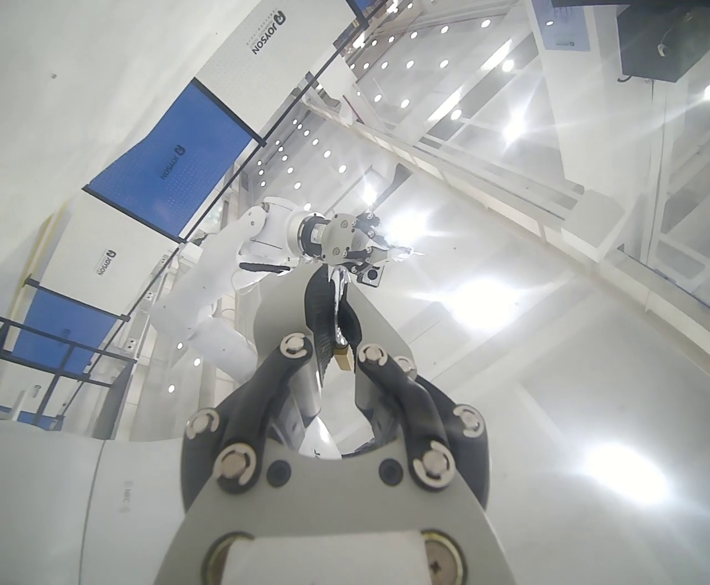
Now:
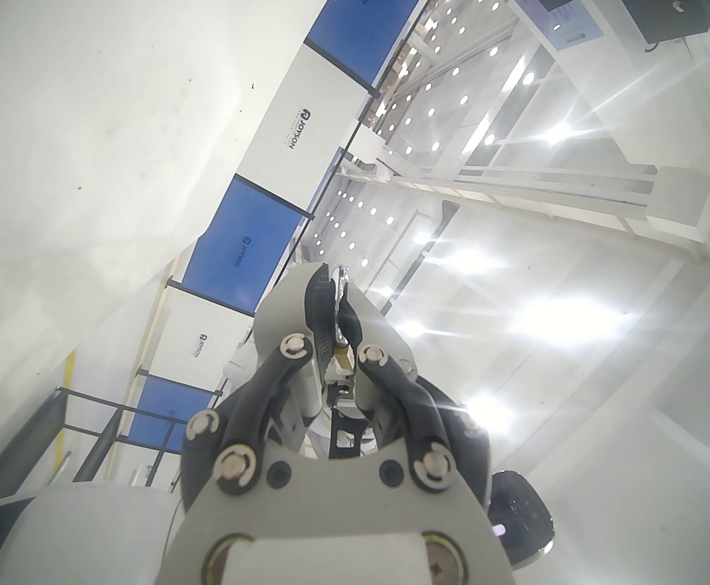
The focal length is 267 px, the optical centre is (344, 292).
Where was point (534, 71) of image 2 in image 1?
[515, 60]
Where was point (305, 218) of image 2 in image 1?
[255, 143]
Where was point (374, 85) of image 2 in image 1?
[365, 14]
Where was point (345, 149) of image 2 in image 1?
[314, 77]
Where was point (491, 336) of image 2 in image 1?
[409, 302]
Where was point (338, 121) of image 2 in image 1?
[317, 42]
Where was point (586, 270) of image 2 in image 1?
[499, 261]
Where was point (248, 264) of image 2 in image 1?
[178, 179]
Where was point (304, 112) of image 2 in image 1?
[278, 14]
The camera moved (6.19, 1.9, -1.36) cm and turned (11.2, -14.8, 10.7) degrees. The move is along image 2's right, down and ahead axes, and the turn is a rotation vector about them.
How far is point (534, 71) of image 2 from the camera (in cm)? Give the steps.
Match in image 1: (515, 60)
Lens distortion: too large to triangulate
Depth ≈ 468.9 cm
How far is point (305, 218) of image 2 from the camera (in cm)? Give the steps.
Match in image 1: (255, 143)
Lens distortion: small
Without the rotation = (255, 143) rotated by (-11.2, 14.8, -10.7) degrees = (313, 222)
Shift in x = 313 - 305 = 8 px, too small to triangulate
Depth ≈ 318.3 cm
